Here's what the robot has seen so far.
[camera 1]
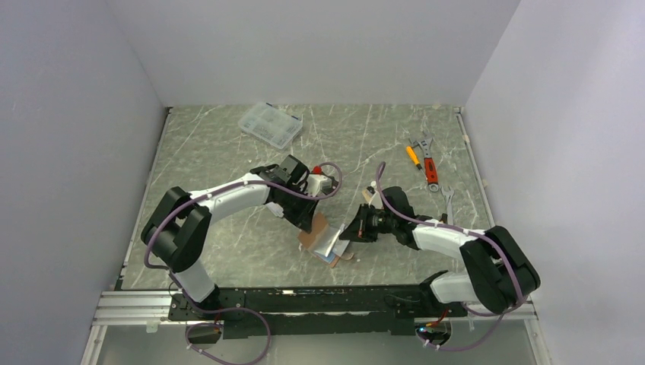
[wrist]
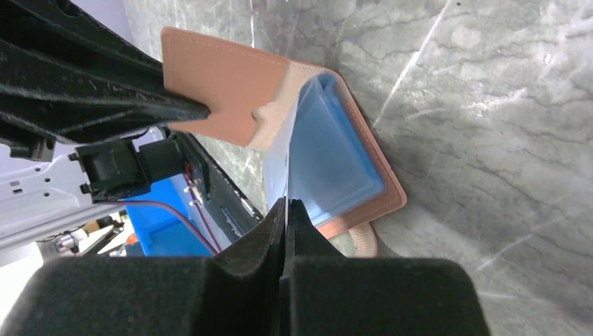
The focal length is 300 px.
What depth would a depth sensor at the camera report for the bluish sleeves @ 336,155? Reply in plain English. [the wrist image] 0.154 m, roughly.
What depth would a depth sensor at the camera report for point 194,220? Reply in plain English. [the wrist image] Roughly 0.651 m.
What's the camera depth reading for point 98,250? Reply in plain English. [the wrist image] It's roughly 1.284 m from the lens.
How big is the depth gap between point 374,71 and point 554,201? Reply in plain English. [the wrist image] Point 374,71 is farther by 0.043 m.
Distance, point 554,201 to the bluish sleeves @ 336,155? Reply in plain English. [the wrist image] They're about 0.088 m apart.
